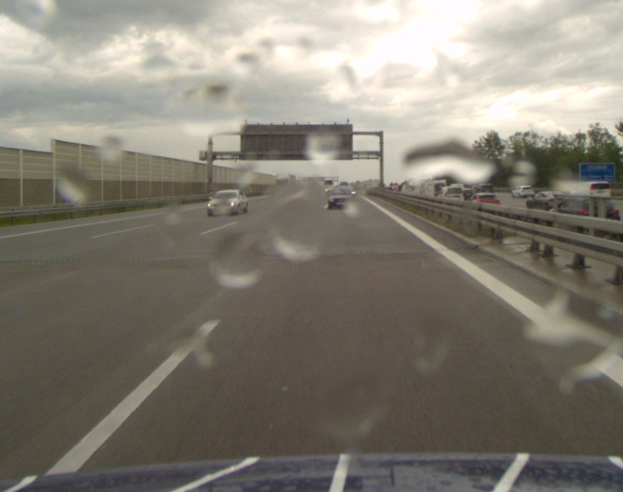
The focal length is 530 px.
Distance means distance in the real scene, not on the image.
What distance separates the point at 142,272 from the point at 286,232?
311 inches

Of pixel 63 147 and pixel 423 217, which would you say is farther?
pixel 63 147

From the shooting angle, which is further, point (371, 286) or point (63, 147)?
point (63, 147)

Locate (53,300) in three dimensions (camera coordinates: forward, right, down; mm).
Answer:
(8465, -3906, 795)

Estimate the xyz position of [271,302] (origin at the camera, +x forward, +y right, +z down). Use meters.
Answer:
(7.78, -0.55, 0.78)

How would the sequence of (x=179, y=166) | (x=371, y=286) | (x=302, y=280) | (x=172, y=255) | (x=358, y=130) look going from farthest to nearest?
1. (x=358, y=130)
2. (x=179, y=166)
3. (x=172, y=255)
4. (x=302, y=280)
5. (x=371, y=286)

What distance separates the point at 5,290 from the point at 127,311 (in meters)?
3.37

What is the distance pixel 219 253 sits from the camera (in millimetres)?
13482

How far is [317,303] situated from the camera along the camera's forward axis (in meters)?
7.46

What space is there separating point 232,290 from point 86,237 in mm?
13257

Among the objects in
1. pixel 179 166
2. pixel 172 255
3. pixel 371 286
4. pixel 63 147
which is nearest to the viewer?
pixel 371 286

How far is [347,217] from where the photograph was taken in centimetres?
2486

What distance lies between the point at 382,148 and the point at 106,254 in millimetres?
67335

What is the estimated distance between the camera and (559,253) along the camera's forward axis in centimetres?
822

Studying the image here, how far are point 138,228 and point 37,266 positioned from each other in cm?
1024

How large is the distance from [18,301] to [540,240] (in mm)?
8689

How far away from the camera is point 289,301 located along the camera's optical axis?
7.72m

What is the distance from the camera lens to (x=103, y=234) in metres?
21.0

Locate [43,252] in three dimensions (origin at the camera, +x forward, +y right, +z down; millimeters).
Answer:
(15488, -7491, 120)

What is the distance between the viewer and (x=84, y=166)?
45.3 meters

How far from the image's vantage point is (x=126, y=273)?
11058mm

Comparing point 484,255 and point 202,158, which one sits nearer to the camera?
point 484,255

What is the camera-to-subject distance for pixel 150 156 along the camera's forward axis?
60.1 metres
